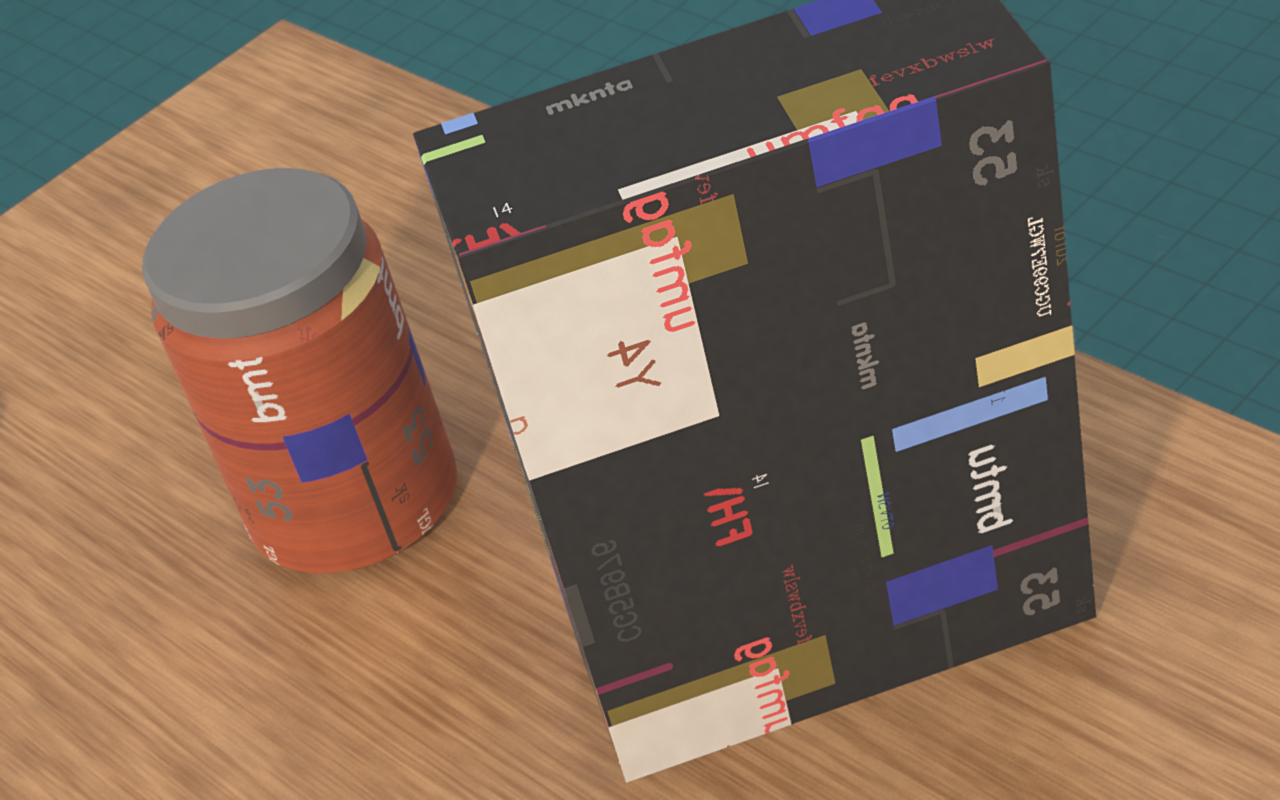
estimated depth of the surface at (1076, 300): 85 inches.
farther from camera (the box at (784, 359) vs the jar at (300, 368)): The jar.
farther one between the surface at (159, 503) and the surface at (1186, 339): The surface at (1186, 339).
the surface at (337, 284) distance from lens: 28 inches.
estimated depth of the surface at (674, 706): 27 inches.
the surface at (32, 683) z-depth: 31 inches.
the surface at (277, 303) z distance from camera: 28 inches.
